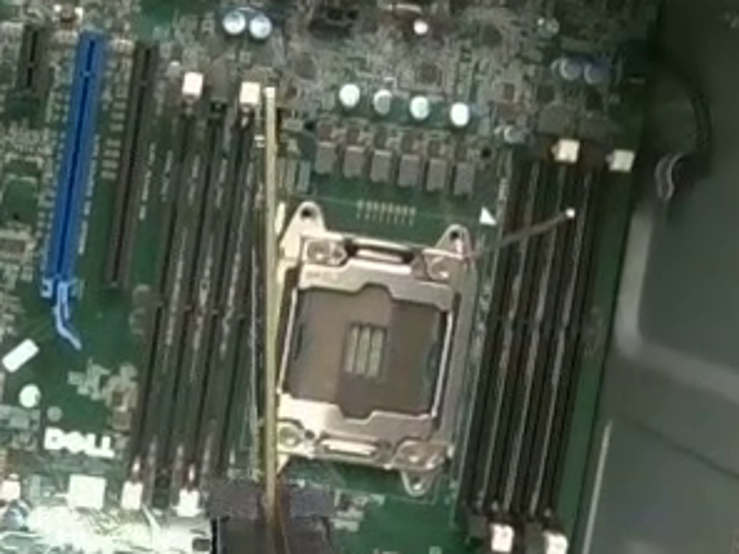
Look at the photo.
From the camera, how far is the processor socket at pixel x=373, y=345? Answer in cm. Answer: about 37.3 centimetres
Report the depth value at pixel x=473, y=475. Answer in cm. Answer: about 38.5 centimetres
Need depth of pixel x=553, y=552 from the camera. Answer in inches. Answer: about 14.8 inches
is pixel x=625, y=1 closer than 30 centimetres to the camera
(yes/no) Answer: no
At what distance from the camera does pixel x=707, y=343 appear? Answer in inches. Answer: about 13.1 inches
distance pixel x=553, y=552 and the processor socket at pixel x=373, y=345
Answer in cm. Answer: about 9.8 centimetres
